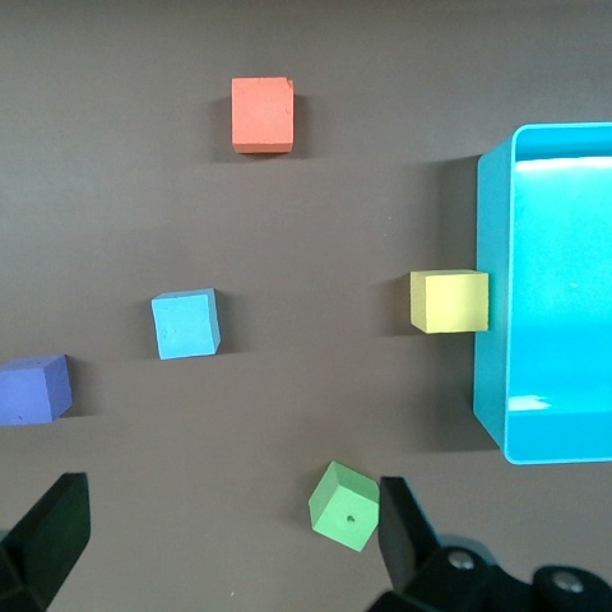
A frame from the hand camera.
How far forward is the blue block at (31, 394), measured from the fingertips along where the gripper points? About 34.5 cm.
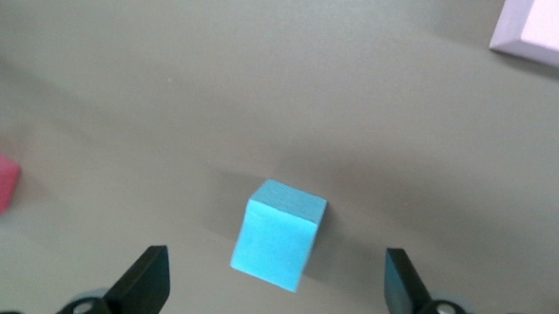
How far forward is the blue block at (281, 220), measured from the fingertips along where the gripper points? About 12.5 cm.
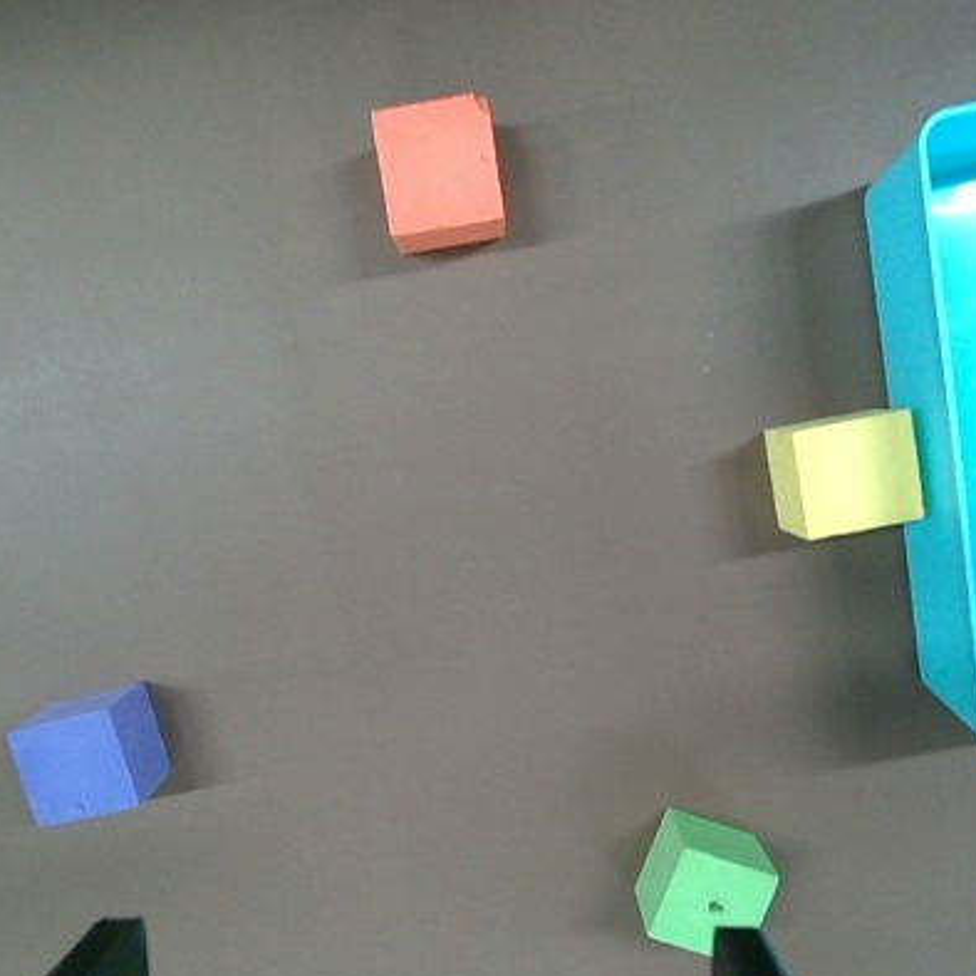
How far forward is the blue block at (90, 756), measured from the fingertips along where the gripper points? About 37.0 cm.
